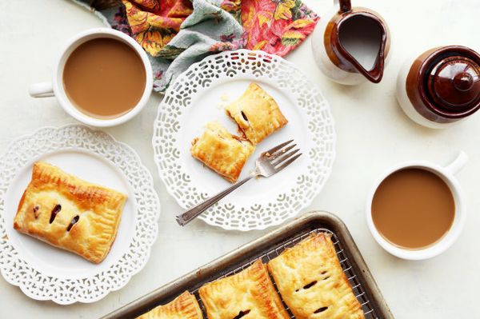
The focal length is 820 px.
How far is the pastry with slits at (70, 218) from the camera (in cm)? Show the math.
Endpoints: (22, 193), (117, 232)
Real size ≈ 11.5 cm
Size in the image = √((117 − 22)² + (232 − 193)²) = 103 px
Distance = focal length × real size / size in the image = 820 × 11.5 / 103 = 91.6 cm
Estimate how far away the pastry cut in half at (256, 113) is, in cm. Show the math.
Endpoints: (247, 86), (280, 129)
Real size ≈ 6.1 cm
Size in the image = √((280 − 247)² + (129 − 86)²) = 54 px
Distance = focal length × real size / size in the image = 820 × 6.1 / 54 = 92.6 cm
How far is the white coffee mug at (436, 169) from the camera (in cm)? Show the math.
Endpoints: (416, 160), (416, 260)
Real size ≈ 11.1 cm
Size in the image = 260 − 160 = 100 px
Distance = focal length × real size / size in the image = 820 × 11.1 / 100 = 91.0 cm
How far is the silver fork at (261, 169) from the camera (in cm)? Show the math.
Endpoints: (176, 221), (296, 146)
Real size ≈ 16.2 cm
Size in the image = √((296 − 176)² + (221 − 146)²) = 142 px
Distance = focal length × real size / size in the image = 820 × 16.2 / 142 = 93.5 cm
